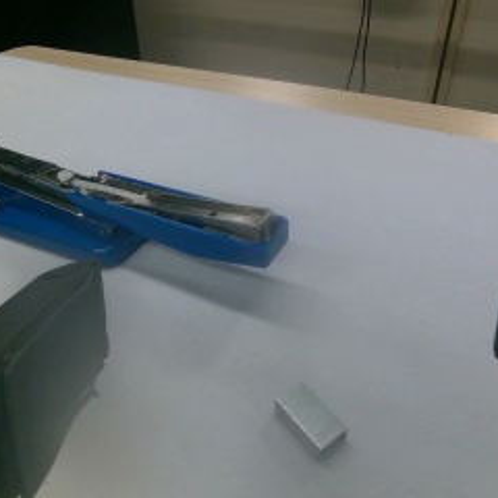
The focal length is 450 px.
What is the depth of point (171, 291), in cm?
21.4
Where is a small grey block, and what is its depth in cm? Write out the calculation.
Location: (312, 420)
Edges: (287, 395), (335, 446)
Span in pixels = √((335 - 287)² + (446 - 395)²) = 70 px
Actual span ≈ 2.4 cm
Depth = focal length × actual span / span in pixels = 450 × 2.4 / 70 = 15.4 cm
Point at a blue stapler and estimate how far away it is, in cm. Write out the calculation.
Location: (86, 216)
Edges: (101, 261), (124, 177)
Span in pixels = √((124 - 101)² + (261 - 177)²) = 87 px
Actual span ≈ 4.4 cm
Depth = focal length × actual span / span in pixels = 450 × 4.4 / 87 = 22.8 cm
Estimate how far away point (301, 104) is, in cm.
42.9
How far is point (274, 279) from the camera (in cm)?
21.7
